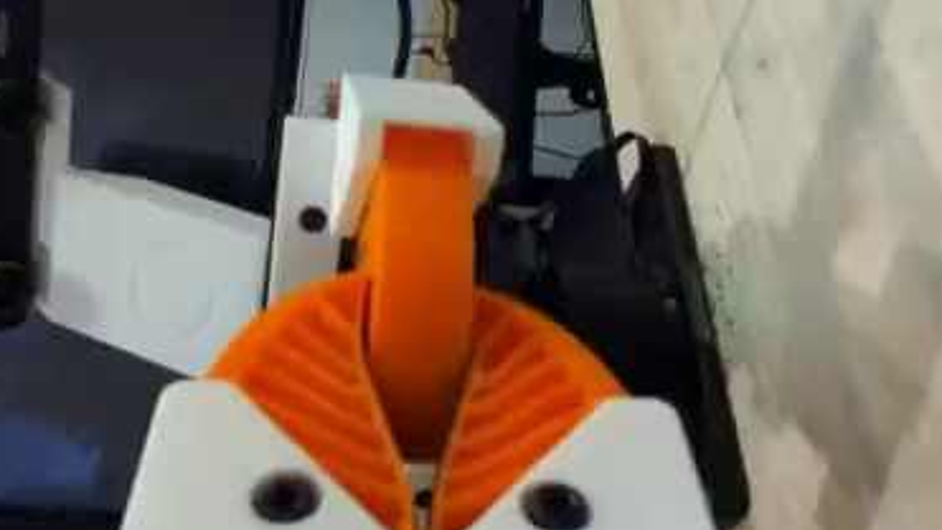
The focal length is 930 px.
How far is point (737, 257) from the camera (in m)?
0.405
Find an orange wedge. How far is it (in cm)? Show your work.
Position in the image: (417, 265)
Edge pixels: (412, 460), (420, 125)
Span in pixels = √((420 - 412)² + (460 - 125)²) = 335 px
True span ≈ 5.6 cm
Depth = focal length × true span / span in pixels = 930 × 5.6 / 335 = 15.5 cm
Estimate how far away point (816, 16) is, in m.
0.359
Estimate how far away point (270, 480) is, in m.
0.117
